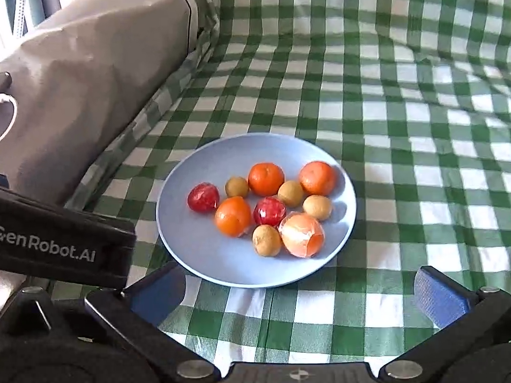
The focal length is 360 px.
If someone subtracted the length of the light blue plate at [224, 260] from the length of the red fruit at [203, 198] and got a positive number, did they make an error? yes
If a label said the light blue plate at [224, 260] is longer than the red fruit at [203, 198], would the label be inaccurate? no
